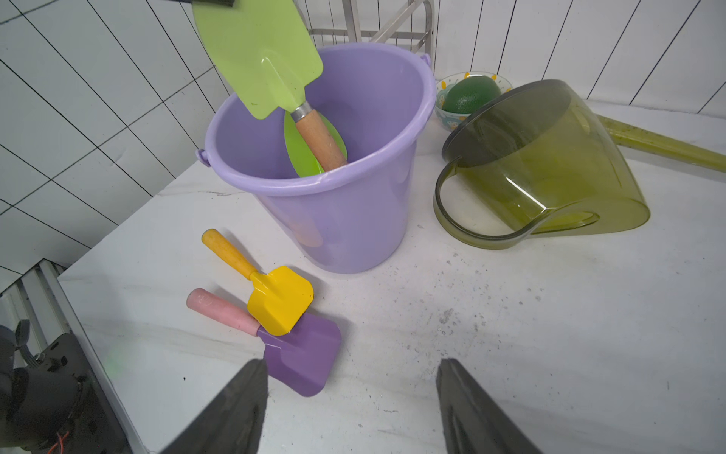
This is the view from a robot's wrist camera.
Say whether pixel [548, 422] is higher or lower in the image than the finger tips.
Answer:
lower
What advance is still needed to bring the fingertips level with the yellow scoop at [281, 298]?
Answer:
185mm
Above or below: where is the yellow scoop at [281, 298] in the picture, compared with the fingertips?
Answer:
above
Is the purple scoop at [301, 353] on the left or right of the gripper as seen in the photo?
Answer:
left
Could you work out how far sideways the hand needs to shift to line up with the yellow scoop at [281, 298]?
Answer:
left: 91mm
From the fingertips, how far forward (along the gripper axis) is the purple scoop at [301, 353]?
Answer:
124mm
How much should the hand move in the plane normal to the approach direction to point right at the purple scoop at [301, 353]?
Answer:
left: 56mm; down: 146mm
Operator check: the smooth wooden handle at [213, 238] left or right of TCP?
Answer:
left
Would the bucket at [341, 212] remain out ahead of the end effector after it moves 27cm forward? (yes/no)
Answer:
no
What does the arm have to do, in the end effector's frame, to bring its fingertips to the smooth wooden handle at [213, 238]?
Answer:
left: 202mm; down: 89mm; forward: 256mm
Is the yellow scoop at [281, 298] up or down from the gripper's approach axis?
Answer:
down
